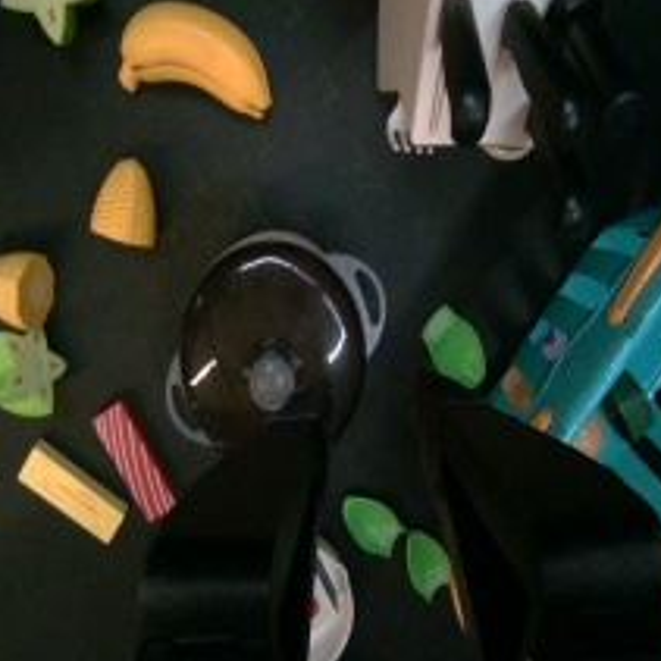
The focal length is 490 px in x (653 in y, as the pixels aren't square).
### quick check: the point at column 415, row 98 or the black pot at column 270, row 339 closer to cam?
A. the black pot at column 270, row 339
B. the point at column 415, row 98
B

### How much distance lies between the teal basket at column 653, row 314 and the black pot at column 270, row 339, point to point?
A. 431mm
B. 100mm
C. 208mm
C

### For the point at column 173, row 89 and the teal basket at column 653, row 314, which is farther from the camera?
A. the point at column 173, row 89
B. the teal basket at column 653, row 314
A

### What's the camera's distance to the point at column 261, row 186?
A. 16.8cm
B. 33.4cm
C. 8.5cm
B

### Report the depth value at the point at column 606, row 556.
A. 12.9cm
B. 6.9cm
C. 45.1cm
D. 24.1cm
B

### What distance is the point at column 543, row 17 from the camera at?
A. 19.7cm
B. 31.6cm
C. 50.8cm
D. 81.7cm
A

